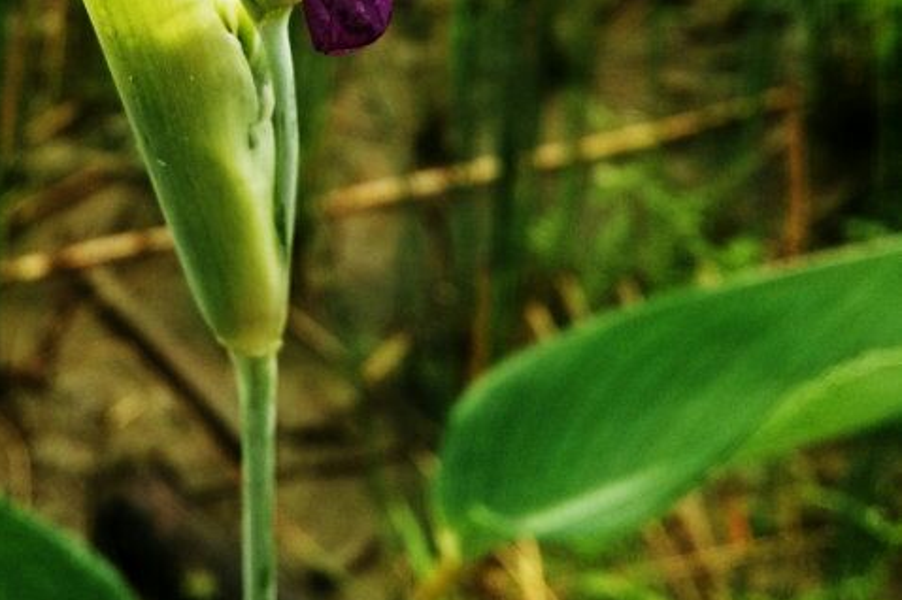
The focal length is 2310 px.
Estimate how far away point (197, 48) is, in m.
0.23
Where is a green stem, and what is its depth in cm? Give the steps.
Pixel: (282, 121)
Endpoints: (278, 10), (291, 261)
Size in pixels = sqrt((291 - 278)^2 + (261 - 10)^2) = 251 px
Real size ≈ 2.7 cm
Depth = focal length * real size / size in pixels = 2310 * 2.7 / 251 = 24.8 cm
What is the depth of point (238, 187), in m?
0.24
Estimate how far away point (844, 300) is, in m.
0.36
